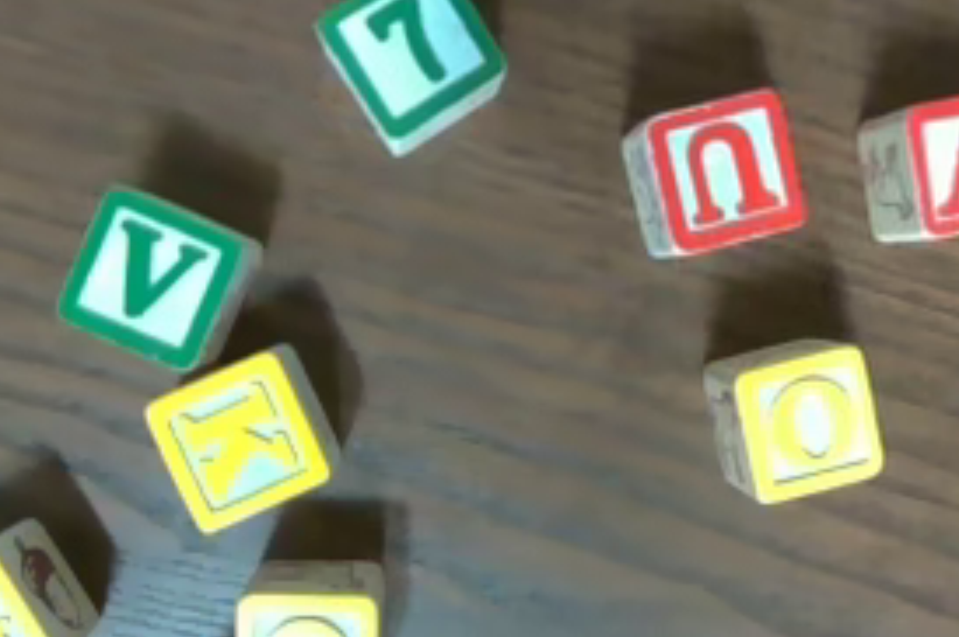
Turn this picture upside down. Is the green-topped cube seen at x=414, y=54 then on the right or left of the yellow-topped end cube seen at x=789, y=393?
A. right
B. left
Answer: A.
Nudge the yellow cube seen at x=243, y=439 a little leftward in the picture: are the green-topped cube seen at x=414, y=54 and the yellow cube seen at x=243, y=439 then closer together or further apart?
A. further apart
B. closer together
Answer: A.
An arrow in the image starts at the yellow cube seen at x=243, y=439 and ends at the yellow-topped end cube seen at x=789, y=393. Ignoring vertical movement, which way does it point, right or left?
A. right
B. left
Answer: A.
